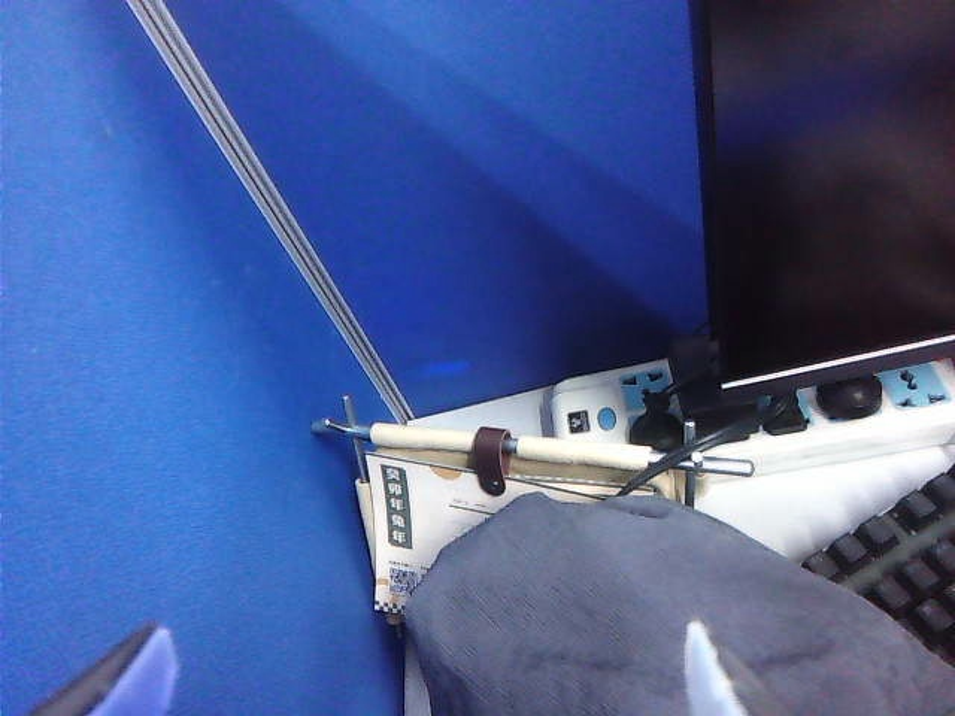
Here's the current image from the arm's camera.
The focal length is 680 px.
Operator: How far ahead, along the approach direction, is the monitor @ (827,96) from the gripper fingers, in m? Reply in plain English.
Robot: Only counting the approach direction, the monitor @ (827,96) is forward of the fingertip plane by 0.185 meters.
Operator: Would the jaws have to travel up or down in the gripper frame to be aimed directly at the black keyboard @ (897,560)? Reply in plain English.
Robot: To aim directly at the black keyboard @ (897,560), the end effector must shift, in its own frame, down.
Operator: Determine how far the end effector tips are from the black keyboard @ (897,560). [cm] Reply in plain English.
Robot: Right now, the black keyboard @ (897,560) is 37.7 centimeters from the gripper tips.
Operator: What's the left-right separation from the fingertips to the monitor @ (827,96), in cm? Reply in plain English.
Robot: To line the gripper up with the monitor @ (827,96), it needs to move 12.3 centimeters to the right.
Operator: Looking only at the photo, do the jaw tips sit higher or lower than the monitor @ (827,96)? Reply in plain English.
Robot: The jaw tips are lower in the photo.
